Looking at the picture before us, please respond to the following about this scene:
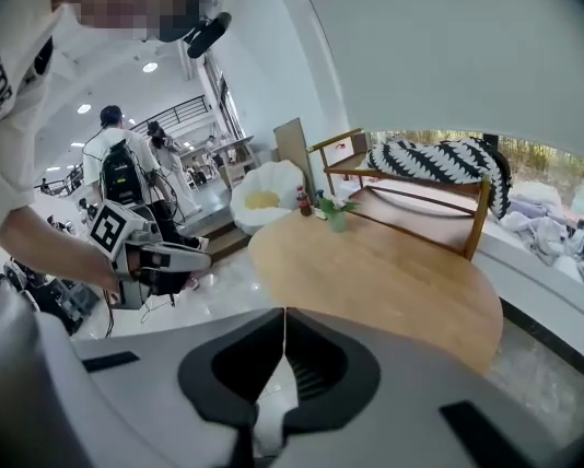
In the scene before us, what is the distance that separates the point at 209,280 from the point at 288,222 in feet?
3.33

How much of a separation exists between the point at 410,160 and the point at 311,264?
17.60 inches

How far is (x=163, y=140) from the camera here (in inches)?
68.07

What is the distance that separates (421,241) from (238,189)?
1.78 metres

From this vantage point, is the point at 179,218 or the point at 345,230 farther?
the point at 179,218

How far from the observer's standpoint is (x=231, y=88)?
2.25m

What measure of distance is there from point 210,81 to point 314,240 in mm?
6606

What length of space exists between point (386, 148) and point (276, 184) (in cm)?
136.7

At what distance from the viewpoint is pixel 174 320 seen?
3.543 ft

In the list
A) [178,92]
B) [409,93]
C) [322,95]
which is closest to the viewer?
[409,93]

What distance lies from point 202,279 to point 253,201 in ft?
3.06

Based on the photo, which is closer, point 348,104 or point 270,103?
point 348,104

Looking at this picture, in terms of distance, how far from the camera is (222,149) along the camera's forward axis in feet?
6.18

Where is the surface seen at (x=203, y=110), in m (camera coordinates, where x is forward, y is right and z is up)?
(5.031, -3.393, 4.720)

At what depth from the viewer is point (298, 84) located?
1005 mm

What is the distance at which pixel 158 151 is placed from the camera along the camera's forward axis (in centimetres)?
174.4

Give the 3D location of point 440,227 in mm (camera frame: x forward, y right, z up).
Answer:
(509, 563, 19)

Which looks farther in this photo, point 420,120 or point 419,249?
point 420,120

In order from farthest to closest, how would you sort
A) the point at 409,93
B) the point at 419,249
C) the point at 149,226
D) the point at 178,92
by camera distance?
the point at 178,92 > the point at 409,93 > the point at 419,249 > the point at 149,226

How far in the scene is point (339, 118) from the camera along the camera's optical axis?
1038 mm

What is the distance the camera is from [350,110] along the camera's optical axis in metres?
0.99

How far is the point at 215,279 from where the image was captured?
138.1 cm

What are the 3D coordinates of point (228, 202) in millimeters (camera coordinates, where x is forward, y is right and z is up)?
(2288, -926, 449)
